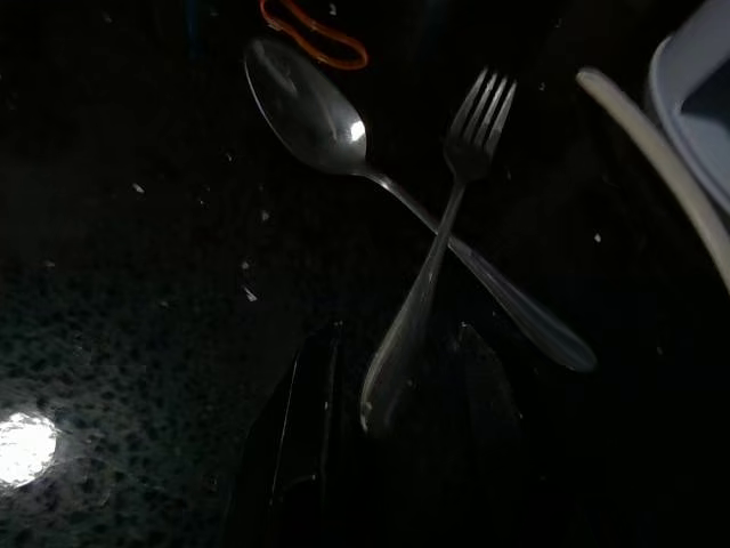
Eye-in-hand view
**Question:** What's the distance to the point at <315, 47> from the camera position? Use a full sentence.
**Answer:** Along the camera's viewing axis, the point at <315, 47> is 214 millimeters out.

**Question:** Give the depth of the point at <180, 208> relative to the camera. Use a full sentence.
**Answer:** The point at <180, 208> sits 153 millimeters from the camera.

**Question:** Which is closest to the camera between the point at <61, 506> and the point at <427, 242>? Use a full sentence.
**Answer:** Of the point at <61, 506> and the point at <427, 242>, nearest the camera position is the point at <61, 506>.

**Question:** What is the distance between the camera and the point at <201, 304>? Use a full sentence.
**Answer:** The z-distance from the camera to the point at <201, 304> is 133 millimeters.

